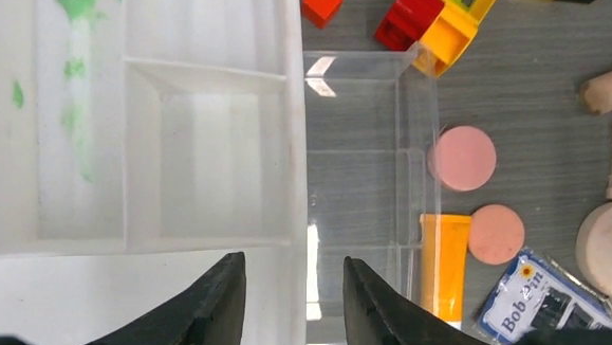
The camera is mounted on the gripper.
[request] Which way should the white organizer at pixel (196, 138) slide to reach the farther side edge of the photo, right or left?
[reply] right
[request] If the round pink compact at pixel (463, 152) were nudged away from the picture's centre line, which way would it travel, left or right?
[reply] right
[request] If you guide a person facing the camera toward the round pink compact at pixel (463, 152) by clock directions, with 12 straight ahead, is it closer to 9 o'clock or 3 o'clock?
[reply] 9 o'clock
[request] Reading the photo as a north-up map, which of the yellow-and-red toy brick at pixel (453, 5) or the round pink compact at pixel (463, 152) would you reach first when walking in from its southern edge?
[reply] the round pink compact
